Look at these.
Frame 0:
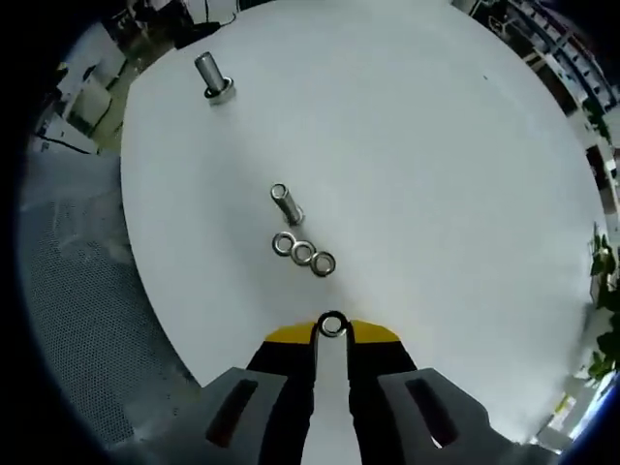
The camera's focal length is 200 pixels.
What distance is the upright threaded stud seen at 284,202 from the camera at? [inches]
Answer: 4.3 inches.
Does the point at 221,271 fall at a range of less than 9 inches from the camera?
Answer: Yep.
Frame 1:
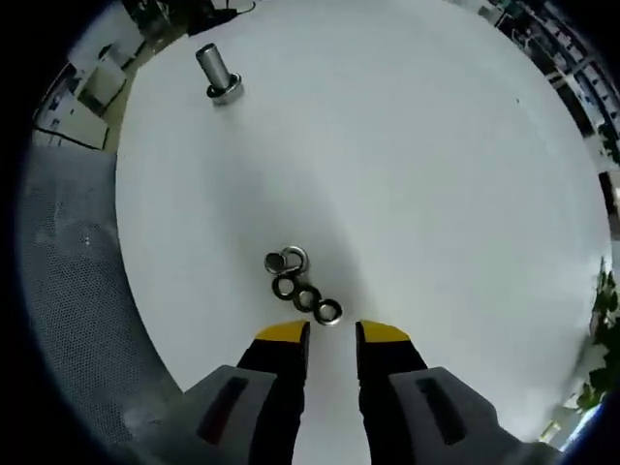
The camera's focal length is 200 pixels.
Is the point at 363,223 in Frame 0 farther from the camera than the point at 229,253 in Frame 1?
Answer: Yep.
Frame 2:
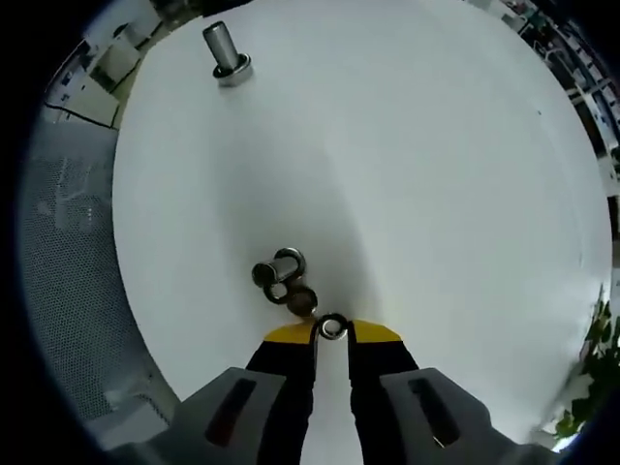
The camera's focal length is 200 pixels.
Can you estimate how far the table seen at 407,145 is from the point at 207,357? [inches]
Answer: 8.7 inches.
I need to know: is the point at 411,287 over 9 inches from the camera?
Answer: Nope.
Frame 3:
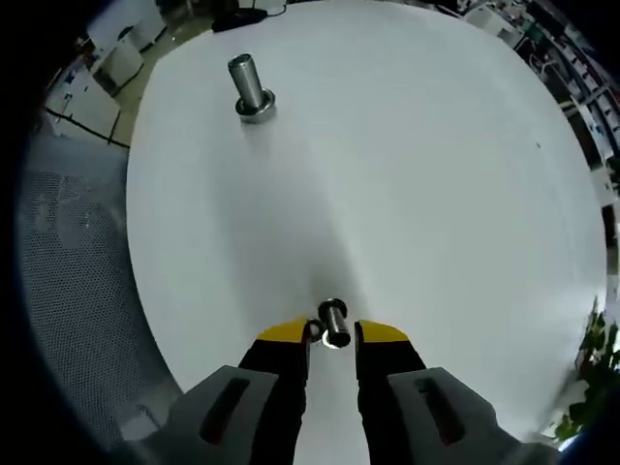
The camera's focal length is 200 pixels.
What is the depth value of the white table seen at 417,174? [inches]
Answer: 6.1 inches.
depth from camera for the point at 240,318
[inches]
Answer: 5.4 inches.
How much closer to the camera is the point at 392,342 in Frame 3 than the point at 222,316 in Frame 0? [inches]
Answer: 2.8 inches.
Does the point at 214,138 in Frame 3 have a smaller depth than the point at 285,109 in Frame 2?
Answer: Nope.
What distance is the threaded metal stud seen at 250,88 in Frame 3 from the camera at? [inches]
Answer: 4.9 inches.
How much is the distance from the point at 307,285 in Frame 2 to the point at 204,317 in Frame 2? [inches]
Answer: 3.2 inches.
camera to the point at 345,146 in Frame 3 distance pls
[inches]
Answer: 6.2 inches.
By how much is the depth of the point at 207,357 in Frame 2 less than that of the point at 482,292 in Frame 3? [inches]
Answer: 0.9 inches.
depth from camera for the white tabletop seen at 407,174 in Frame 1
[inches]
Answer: 5.7 inches.
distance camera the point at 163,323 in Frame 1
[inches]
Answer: 5.1 inches.
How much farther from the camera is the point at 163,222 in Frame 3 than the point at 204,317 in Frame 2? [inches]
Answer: 1.0 inches.
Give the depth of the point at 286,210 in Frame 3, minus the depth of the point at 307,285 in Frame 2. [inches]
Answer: 1.0 inches.
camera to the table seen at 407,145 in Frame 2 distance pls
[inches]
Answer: 5.1 inches.
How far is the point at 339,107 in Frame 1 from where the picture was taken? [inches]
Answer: 6.0 inches.
